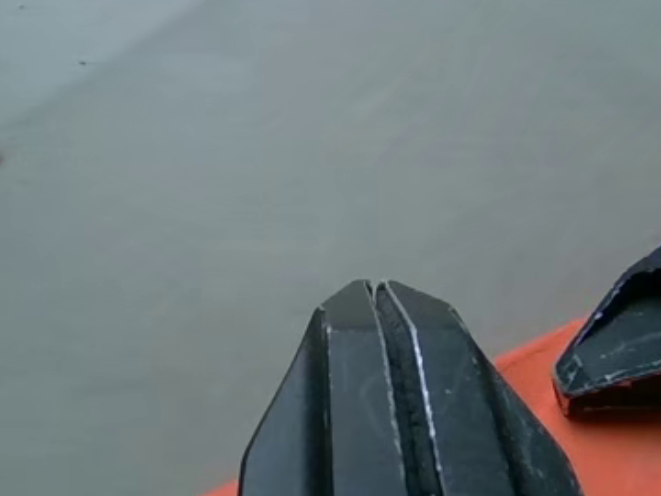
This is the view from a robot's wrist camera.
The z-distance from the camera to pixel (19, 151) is 13.3 cm.
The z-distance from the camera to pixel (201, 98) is 14.4 cm.
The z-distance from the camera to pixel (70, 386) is 10.8 cm.
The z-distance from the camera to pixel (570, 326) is 11.4 cm.
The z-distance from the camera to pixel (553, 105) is 14.8 cm.
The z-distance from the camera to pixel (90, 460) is 10.2 cm.
